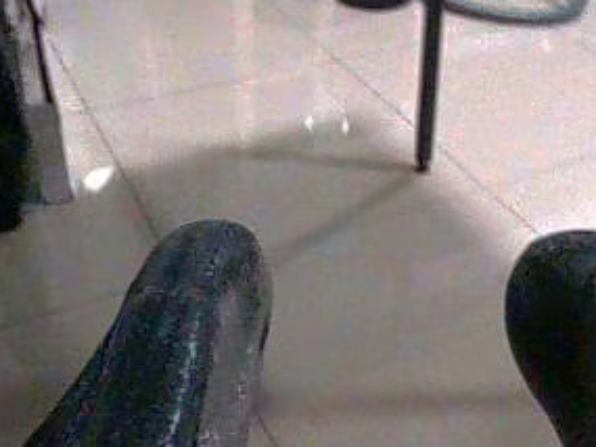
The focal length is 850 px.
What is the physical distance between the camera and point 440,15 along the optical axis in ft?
4.087

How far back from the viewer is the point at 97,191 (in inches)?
53.84

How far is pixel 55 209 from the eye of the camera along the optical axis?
1326 millimetres

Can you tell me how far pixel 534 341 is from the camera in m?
0.098
